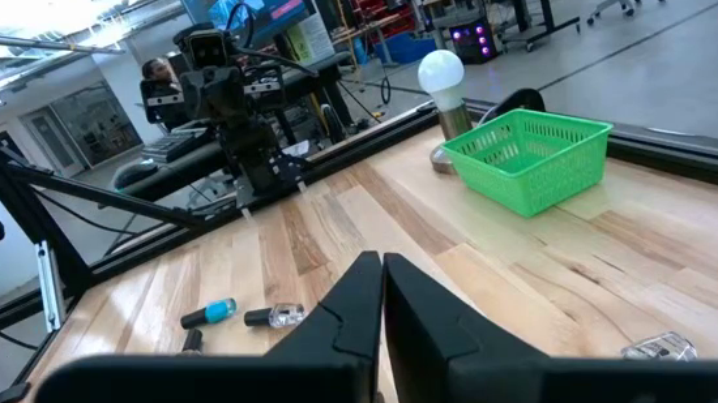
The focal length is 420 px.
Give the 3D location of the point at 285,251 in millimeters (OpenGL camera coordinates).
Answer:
(-97, -65, -551)

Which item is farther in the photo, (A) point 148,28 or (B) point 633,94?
(A) point 148,28

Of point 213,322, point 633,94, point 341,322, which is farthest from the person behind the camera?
point 633,94

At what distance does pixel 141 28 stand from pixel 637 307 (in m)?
5.183

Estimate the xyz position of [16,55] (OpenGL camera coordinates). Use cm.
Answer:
(-326.2, 139.2, -383.6)

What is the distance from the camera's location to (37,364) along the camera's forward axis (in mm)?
524

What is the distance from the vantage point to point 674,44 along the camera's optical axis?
118.17 inches

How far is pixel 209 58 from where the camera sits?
1.838 feet

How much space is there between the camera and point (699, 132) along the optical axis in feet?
6.449

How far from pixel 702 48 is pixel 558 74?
0.861 meters

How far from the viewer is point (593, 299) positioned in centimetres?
30.7

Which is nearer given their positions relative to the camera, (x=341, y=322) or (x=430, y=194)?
(x=341, y=322)

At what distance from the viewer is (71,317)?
62.1cm

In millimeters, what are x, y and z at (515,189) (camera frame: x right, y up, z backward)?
(144, 11, -397)

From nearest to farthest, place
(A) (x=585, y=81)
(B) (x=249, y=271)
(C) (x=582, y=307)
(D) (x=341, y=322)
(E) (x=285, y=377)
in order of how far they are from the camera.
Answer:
(E) (x=285, y=377) → (D) (x=341, y=322) → (C) (x=582, y=307) → (B) (x=249, y=271) → (A) (x=585, y=81)

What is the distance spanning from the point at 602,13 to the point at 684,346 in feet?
17.094

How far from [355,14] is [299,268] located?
5.386 meters

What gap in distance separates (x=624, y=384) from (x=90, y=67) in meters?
5.121

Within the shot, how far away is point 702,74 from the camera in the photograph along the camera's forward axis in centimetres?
245.7

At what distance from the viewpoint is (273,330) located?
0.409 metres

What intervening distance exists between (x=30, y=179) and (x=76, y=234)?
0.139m

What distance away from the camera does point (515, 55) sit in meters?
4.327

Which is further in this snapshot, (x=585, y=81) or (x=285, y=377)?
(x=585, y=81)
